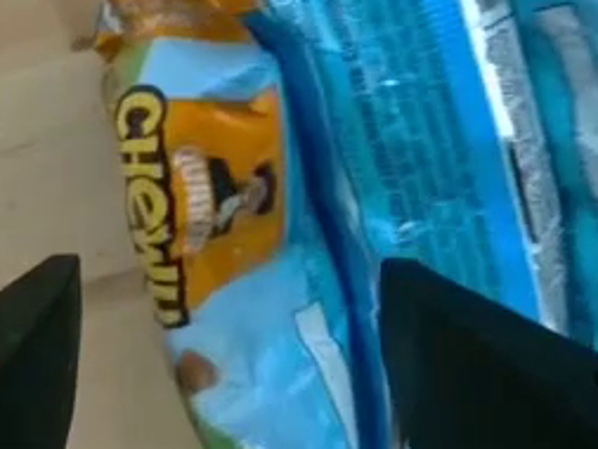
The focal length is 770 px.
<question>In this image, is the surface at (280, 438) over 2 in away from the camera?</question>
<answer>yes</answer>
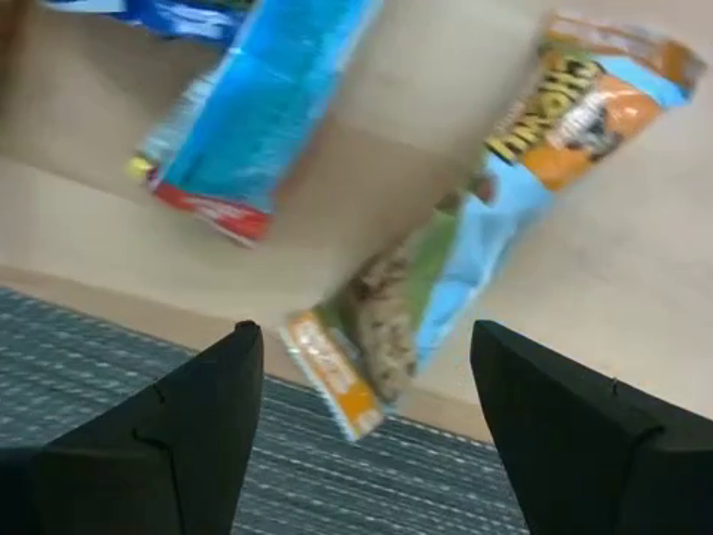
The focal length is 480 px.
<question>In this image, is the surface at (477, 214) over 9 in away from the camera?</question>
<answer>no</answer>
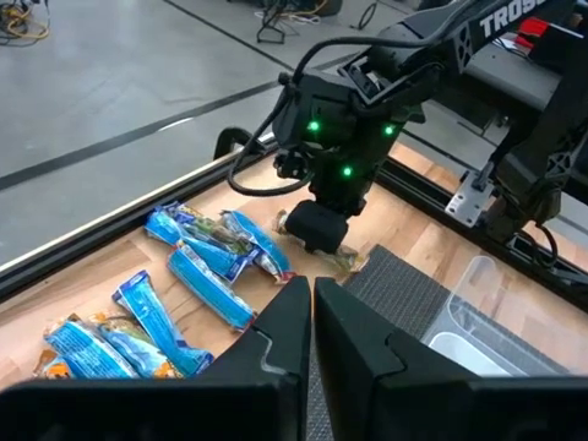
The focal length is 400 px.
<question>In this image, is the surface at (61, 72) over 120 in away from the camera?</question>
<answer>no</answer>
